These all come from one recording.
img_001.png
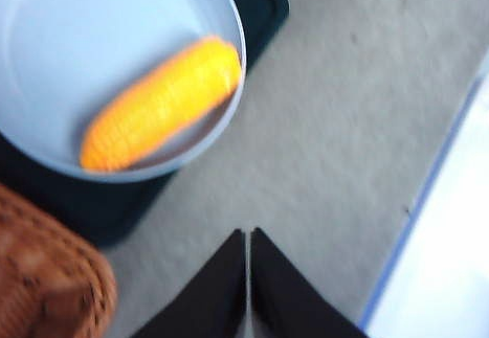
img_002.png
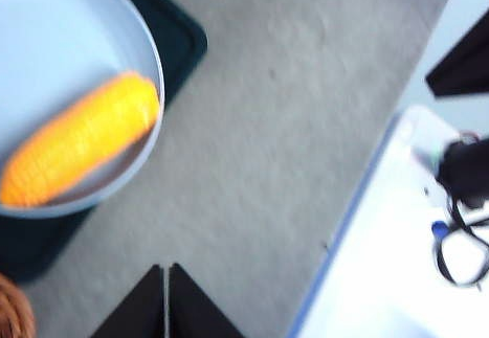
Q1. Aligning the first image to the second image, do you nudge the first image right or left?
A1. left

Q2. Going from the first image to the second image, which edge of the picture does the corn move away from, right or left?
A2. right

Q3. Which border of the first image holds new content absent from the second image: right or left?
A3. left

